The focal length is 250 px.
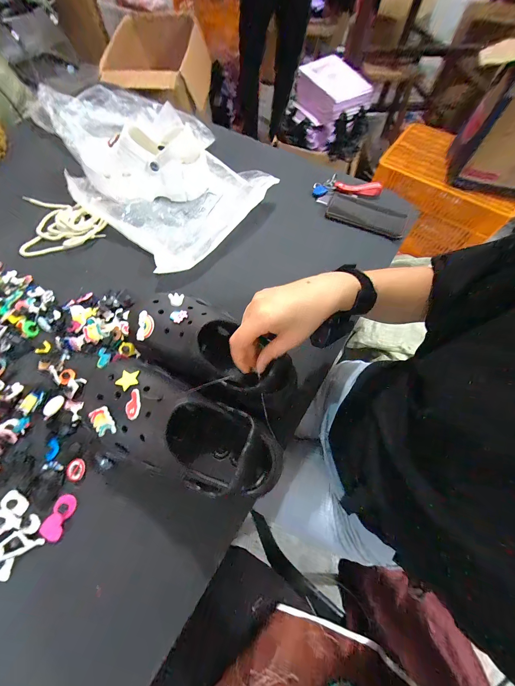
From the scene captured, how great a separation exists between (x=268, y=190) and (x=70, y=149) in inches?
19.29

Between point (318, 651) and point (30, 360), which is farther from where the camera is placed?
point (318, 651)

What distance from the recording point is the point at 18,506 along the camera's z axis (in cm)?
31.3

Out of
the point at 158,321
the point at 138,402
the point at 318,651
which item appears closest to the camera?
the point at 138,402

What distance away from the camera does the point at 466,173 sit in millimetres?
1103

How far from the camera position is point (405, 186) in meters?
1.472

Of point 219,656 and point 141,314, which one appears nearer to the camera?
point 141,314

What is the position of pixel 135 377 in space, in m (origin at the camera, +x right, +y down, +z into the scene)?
(-0.146, 0.041, 0.298)

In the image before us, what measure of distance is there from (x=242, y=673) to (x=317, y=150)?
1790mm

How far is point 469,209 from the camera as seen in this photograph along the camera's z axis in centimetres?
118.5

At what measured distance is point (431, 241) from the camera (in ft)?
4.420

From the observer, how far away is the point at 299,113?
1185 millimetres

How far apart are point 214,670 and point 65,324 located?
2.320ft

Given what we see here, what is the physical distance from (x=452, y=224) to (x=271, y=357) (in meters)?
1.506

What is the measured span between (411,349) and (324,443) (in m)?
0.462

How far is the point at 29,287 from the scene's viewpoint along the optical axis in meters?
0.443

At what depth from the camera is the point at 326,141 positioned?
1193mm

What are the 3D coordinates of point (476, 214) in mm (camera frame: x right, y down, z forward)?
(1039, -610, 1182)

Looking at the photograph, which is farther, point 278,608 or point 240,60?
point 240,60

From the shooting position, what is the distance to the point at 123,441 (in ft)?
0.928

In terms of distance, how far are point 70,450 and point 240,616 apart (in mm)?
501

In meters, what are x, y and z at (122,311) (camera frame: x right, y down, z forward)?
(-0.233, -0.055, 0.429)

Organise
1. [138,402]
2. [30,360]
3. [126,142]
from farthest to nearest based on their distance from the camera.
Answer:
1. [126,142]
2. [30,360]
3. [138,402]
